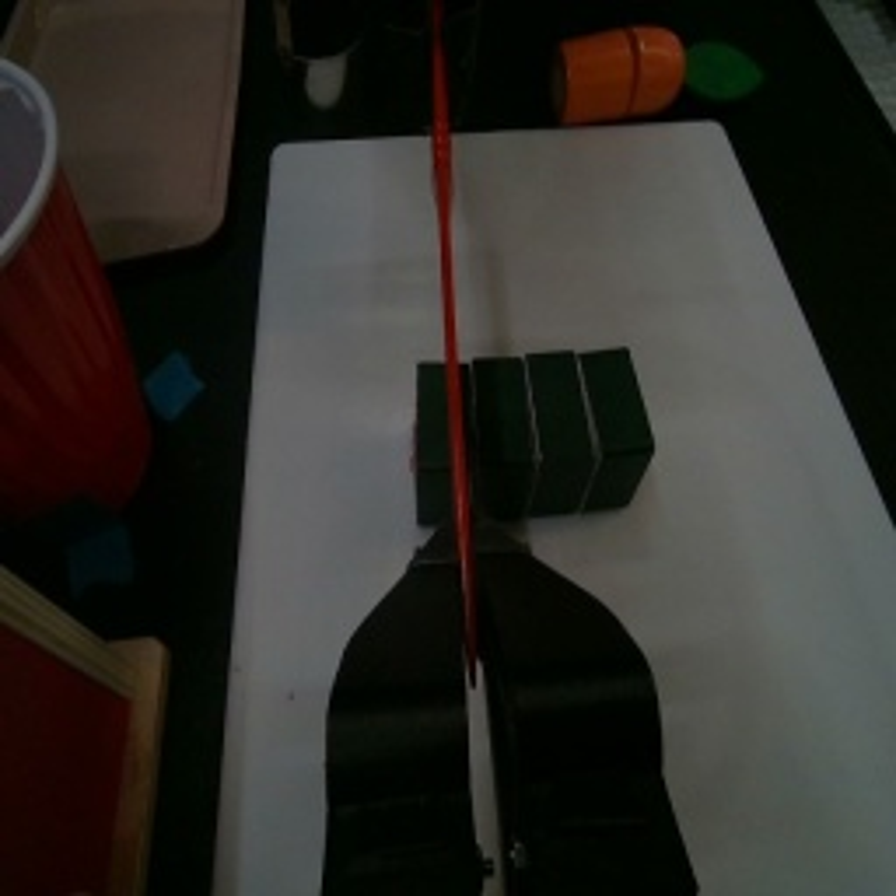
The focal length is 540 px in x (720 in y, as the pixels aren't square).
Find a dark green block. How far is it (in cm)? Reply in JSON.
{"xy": [624, 439], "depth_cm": 17.9}
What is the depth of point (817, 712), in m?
0.181
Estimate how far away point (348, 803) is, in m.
0.072
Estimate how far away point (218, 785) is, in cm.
16.7
